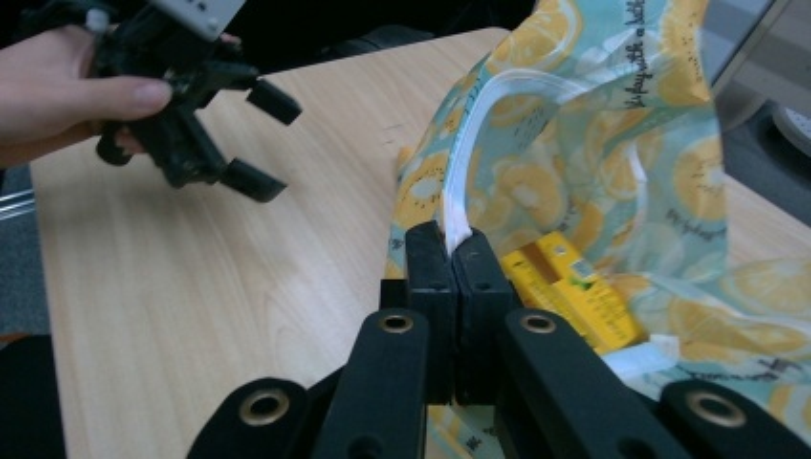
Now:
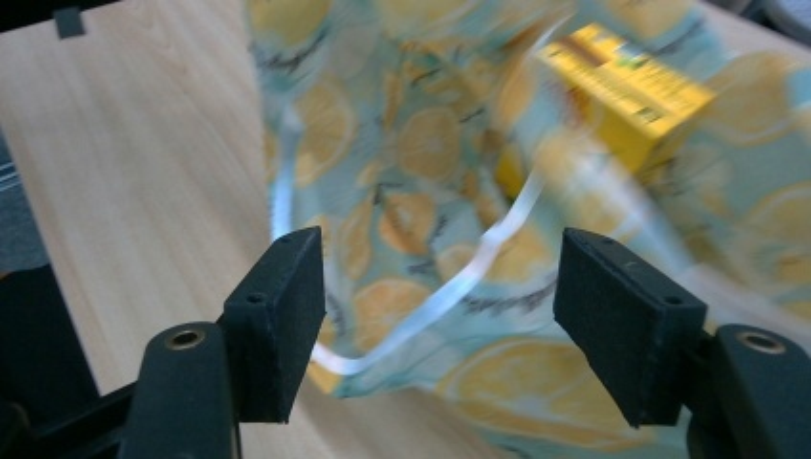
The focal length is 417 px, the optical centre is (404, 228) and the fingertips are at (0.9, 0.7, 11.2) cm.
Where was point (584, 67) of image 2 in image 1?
[538, 284]
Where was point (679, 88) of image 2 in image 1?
[617, 317]
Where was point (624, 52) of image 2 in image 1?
[576, 270]
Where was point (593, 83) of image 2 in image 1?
[543, 303]
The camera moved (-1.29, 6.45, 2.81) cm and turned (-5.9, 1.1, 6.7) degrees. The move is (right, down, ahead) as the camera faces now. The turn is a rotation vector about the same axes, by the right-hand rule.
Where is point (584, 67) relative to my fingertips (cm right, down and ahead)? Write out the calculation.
Match in image 1: (538, 284)
Lens distortion: small
Without the rotation = (538, 284) rotated by (5.9, -1.1, -6.7) degrees = (531, 225)
Disparity in y = 225 - 67 = 158 px
Pixels from centre = 225 - 228 = -3 px
Depth = (focal length · move down - pixels from centre · move ahead) / disparity = (417 · 6.45 - (-3) · 2.81) / 158 = (2689.65 - (-8.43)) / 158 = 2698.08 / 158 = 17.1 cm
Right of the camera = (x - centre x) · depth / focal length = (584 - 404) · 17.1 / 417 = 7.4 cm
Down from the camera = (y - centre y) · depth / focal length = (67 - 228) · 17.1 / 417 = -6.6 cm
From the fingertips = (right, down, depth) - fingertips = (7.4, -6.6, 17.1) - (0.9, 0.7, 11.2) = (6.5, -7.3, 5.9) cm
Would the fingertips close on that exact spot? no
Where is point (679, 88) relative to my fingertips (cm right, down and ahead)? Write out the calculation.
Match in image 1: (617, 317)
Lens distortion: small
Without the rotation = (617, 317) rotated by (5.9, -1.1, -6.7) degrees = (610, 248)
Disparity in y = 248 - 88 = 160 px
Pixels from centre = 248 - 228 = 20 px
Depth = (focal length · move down - pixels from centre · move ahead) / disparity = (417 · 6.45 - 20 · 2.81) / 160 = (2689.65 - 56.2) / 160 = 2633.45 / 160 = 16.5 cm
Right of the camera = (x - centre x) · depth / focal length = (679 - 404) · 16.5 / 417 = 10.9 cm
Down from the camera = (y - centre y) · depth / focal length = (88 - 228) · 16.5 / 417 = -5.5 cm
From the fingertips = (right, down, depth) - fingertips = (10.9, -5.5, 16.5) - (0.9, 0.7, 11.2) = (10.0, -6.2, 5.3) cm
Would the fingertips close on that exact spot? no
